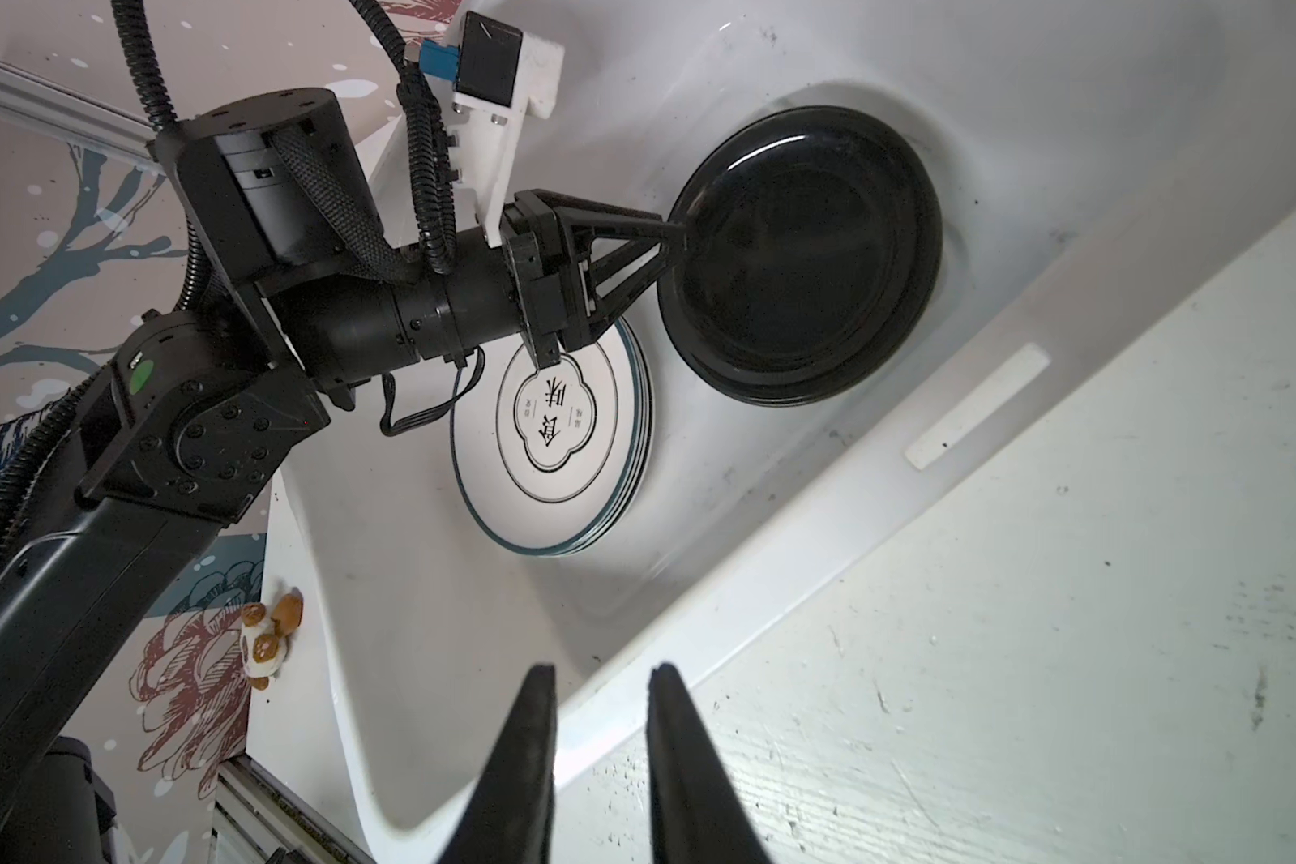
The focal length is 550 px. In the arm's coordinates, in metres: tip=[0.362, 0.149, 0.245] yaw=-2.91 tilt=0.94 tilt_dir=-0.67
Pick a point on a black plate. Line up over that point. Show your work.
Black plate: pixel (809, 261)
Where the gripper would land: (780, 617)
Offset right in the image ~ -0.022 m (measured parallel to the ground, though from here the point appears right of the landing spot)
Offset up in the image ~ 0.151 m
Image right, in the arm's axes = (cos(yaw), sin(yaw)) = (cos(-2.91), sin(-2.91)) = (-0.973, -0.230)
Image up, in the arm's axes = (-sin(yaw), cos(yaw)) = (0.230, -0.973)
Move = offset right * image right + offset up * image up = -0.022 * (-0.973, -0.230) + 0.151 * (0.230, -0.973) = (0.056, -0.142) m
Goal = tip + move = (0.362, 0.149) + (0.056, -0.142) = (0.418, 0.007) m
Distance to move = sqrt(0.056**2 + (-0.142)**2) = 0.153 m
Already lined up (within 0.02 m)? 0.153 >= 0.02, so no
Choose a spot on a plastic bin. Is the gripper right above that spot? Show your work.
Plastic bin: pixel (1003, 27)
Where the gripper would land: (780, 617)
Offset right in the image ~ 0.076 m
Offset up in the image ~ 0.244 m
Image right, in the arm's axes = (cos(yaw), sin(yaw)) = (cos(-2.91), sin(-2.91)) = (-0.973, -0.230)
Image up, in the arm's axes = (-sin(yaw), cos(yaw)) = (0.230, -0.973)
Move = offset right * image right + offset up * image up = 0.076 * (-0.973, -0.230) + 0.244 * (0.230, -0.973) = (-0.018, -0.255) m
Goal = tip + move = (0.362, 0.149) + (-0.018, -0.255) = (0.344, -0.106) m
Distance to move = sqrt((-0.018)**2 + (-0.255)**2) = 0.256 m
Lined up (within 0.02 m)? 0.256 >= 0.02, so no
